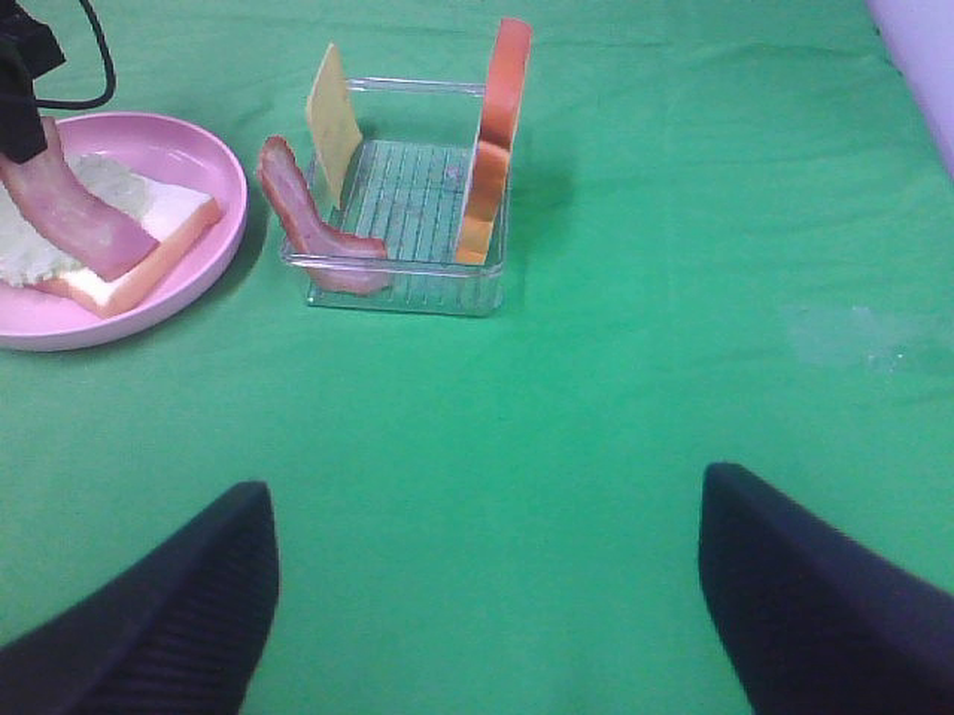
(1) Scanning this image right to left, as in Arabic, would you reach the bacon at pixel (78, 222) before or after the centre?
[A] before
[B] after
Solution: B
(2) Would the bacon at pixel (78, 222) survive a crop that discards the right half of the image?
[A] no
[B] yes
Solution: B
